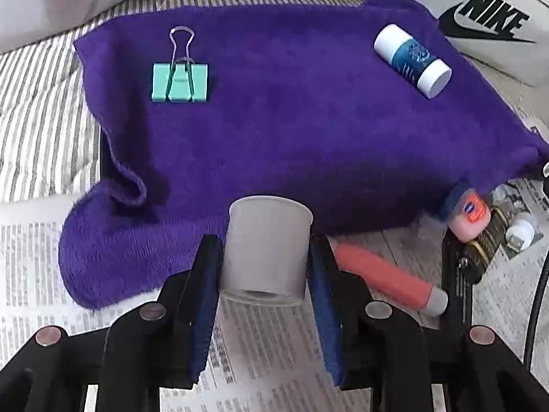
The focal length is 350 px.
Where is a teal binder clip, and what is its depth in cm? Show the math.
Location: (179, 83)
Endpoints: (153, 64), (207, 65)
Apparent size = √((207 − 153)² + (65 − 64)²) = 54 px
Physical size ≈ 4.0 cm
Distance = focal length × physical size ÷ apparent size = 350 × 4.0 ÷ 54 = 25.9 cm
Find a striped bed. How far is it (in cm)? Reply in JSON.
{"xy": [13, 114], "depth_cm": 23.2}
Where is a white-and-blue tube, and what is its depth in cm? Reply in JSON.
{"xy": [412, 60], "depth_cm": 29.1}
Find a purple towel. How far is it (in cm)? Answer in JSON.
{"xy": [296, 114], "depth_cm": 26.1}
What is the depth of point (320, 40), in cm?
32.3
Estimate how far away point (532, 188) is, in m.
0.26
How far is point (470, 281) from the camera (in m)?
0.18
